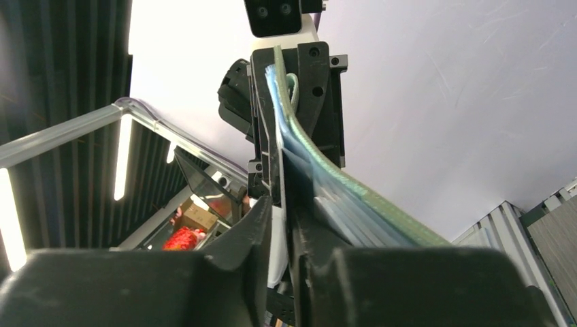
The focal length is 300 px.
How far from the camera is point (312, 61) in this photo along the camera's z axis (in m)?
0.205

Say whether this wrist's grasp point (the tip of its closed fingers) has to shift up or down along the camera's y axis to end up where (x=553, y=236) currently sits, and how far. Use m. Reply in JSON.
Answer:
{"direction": "down", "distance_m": 0.094}

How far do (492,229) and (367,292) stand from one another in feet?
2.354

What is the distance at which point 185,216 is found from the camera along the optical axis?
419.5 cm

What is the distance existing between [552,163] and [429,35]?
338 millimetres

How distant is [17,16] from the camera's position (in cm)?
159.7

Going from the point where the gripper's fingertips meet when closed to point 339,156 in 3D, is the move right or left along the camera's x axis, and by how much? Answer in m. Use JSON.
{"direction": "right", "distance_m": 0.045}

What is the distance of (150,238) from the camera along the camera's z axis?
13.599 ft

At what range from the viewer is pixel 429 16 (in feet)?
1.639

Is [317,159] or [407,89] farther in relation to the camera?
[407,89]

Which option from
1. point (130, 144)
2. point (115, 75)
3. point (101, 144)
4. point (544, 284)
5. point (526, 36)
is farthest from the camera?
point (130, 144)

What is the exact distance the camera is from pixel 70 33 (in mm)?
1875

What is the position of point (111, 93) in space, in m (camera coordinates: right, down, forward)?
(-1.417, -0.599, 2.381)

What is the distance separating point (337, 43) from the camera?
1.870 feet

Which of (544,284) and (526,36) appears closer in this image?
(544,284)

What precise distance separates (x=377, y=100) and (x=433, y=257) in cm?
60.9

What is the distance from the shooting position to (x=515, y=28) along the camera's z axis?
470mm

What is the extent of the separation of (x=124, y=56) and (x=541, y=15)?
2598mm

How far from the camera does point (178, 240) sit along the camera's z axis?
3848 mm

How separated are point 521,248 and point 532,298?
0.631 m

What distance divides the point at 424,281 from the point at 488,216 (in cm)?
74.4

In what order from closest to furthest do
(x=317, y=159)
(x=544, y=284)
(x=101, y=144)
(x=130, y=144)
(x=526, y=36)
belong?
(x=317, y=159) < (x=544, y=284) < (x=526, y=36) < (x=101, y=144) < (x=130, y=144)

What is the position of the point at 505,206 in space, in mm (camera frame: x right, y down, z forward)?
(457, 82, 604)

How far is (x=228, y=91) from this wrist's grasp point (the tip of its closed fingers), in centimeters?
19.3

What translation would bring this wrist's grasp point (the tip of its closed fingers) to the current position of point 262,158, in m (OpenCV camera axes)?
(-0.014, -0.025, 0.075)

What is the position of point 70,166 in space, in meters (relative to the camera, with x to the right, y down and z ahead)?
(-1.865, -0.005, 2.533)

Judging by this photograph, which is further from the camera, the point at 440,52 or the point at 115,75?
the point at 115,75
